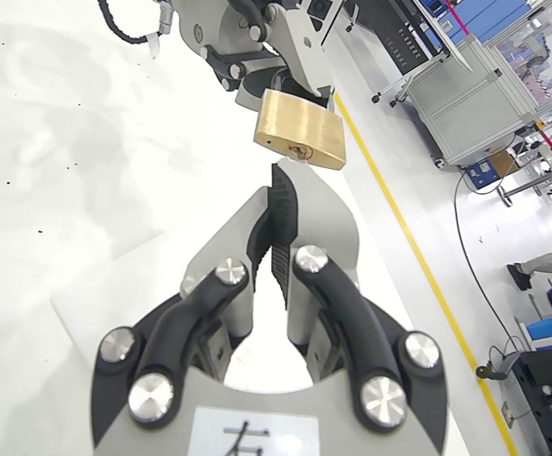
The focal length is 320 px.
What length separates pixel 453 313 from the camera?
2096mm

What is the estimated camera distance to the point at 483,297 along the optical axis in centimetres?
242.8

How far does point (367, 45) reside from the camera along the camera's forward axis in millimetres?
3264

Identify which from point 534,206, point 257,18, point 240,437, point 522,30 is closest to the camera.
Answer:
point 240,437

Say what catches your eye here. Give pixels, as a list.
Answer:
- key [295,152]

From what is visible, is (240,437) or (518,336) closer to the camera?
(240,437)

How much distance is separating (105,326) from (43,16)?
1.298 feet

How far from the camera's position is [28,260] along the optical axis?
265 mm

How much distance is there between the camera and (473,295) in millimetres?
2351

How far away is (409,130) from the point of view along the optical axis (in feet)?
9.612

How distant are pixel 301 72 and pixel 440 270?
7.798 feet

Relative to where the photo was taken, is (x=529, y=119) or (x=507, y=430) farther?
(x=529, y=119)

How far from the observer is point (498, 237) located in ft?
10.347

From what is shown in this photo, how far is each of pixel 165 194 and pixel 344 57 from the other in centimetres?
295.0

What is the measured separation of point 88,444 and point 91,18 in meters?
0.502

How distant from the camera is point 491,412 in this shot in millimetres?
1918

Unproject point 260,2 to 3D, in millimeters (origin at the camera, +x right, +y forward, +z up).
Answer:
(-7, 157, 124)

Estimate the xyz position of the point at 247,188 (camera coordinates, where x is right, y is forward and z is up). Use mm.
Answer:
(-37, 443, 57)
